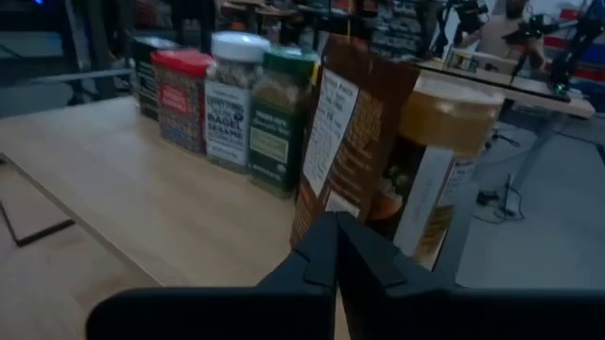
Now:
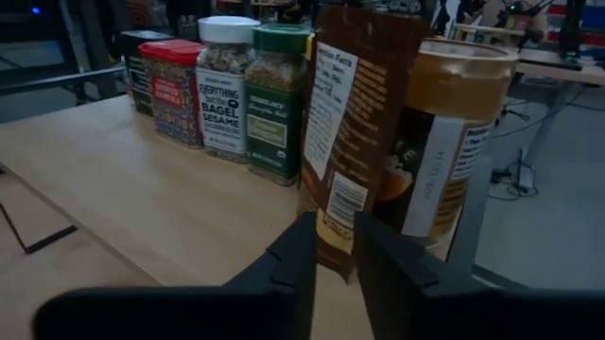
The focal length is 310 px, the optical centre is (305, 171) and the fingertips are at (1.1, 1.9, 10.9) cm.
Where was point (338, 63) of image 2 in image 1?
[341, 92]
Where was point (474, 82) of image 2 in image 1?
[462, 121]
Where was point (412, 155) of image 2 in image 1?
[404, 180]
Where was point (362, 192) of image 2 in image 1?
[354, 211]
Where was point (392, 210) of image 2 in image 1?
[382, 229]
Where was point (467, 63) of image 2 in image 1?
[456, 105]
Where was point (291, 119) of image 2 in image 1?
[293, 136]
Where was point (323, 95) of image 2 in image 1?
[325, 119]
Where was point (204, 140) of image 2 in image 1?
[207, 148]
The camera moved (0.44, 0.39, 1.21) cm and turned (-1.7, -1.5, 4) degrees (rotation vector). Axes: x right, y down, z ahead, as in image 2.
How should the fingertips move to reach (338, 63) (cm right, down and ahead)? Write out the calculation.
Same point in image 1: (341, 92)
Lens distortion: small
Without the rotation = (341, 92) rotated by (1.7, 1.5, -4) degrees = (344, 79)
Shift in y = 79 − 63 = 16 px
Pixels from centre = 79 − 171 = -92 px
Depth = (focal length × move down − pixels from centre × move ahead) / shift = (310 × 0.39 − (-92) × 1.21) / 16 = (120.9 − (-111.32)) / 16 = 232.22 / 16 = 14.5 cm
Right of the camera = (x − centre x) × depth / focal length = (338 − 305) × 14.5 / 310 = 1.5 cm
Down from the camera = (y − centre y) × depth / focal length = (63 − 171) × 14.5 / 310 = -5.1 cm
From the fingertips = (right, down, depth) − fingertips = (1.5, -5.1, 14.5) − (1.1, 1.9, 10.9) = (0.4, -7.0, 3.6) cm
Between the fingers? no
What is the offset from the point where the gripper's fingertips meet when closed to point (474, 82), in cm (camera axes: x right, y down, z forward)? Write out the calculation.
Same point in image 1: (462, 121)
Lens distortion: small
Without the rotation = (462, 121) rotated by (1.7, 1.5, -4) degrees = (469, 99)
Shift in y = 99 − 82 = 17 px
Pixels from centre = 99 − 171 = -72 px
Depth = (focal length × move down − pixels from centre × move ahead) / shift = (310 × 0.39 − (-72) × 1.21) / 17 = (120.9 − (-87.12)) / 17 = 208.02 / 17 = 12.2 cm
Right of the camera = (x − centre x) × depth / focal length = (474 − 305) × 12.2 / 310 = 6.7 cm
Down from the camera = (y − centre y) × depth / focal length = (82 − 171) × 12.2 / 310 = -3.5 cm
From the fingertips = (right, down, depth) − fingertips = (6.7, -3.5, 12.2) − (1.1, 1.9, 10.9) = (5.6, -5.4, 1.3) cm
Between the fingers? no
